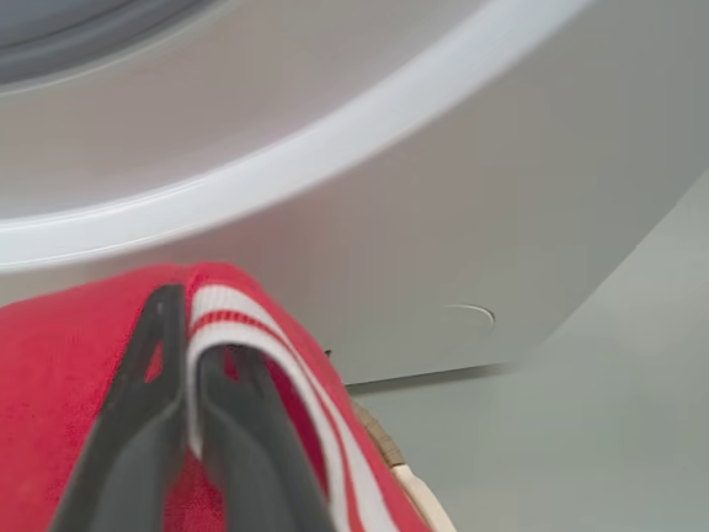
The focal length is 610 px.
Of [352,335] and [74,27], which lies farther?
[352,335]

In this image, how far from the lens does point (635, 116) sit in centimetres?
25.7

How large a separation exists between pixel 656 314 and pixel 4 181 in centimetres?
49.2

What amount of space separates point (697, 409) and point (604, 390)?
0.06 metres

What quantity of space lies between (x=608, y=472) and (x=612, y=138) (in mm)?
273

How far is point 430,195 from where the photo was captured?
0.26 meters

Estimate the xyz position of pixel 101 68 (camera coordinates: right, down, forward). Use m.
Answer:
(-0.081, -0.063, 0.179)

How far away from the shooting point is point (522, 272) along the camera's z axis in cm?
35.8

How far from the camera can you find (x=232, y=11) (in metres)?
0.18

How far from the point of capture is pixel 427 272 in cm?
32.6

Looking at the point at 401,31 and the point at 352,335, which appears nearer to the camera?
the point at 401,31

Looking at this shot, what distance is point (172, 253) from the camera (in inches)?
9.37

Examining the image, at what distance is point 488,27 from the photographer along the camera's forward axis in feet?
0.65

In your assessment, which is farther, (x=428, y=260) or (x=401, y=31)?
(x=428, y=260)

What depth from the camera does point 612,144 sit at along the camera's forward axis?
0.27 meters

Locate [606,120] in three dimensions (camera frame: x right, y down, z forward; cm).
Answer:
(9.4, -5.6, 25.4)

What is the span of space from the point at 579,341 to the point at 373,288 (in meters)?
0.24

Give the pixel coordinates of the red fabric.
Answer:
(43,439)
